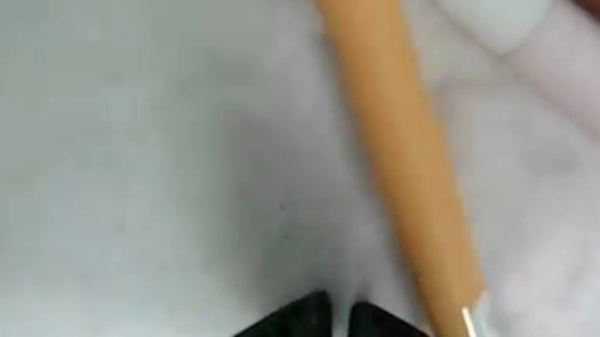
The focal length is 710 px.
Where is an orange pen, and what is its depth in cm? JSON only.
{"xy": [393, 152], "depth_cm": 11.8}
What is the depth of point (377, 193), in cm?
12.8
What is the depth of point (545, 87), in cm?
11.8
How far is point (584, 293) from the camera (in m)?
0.135
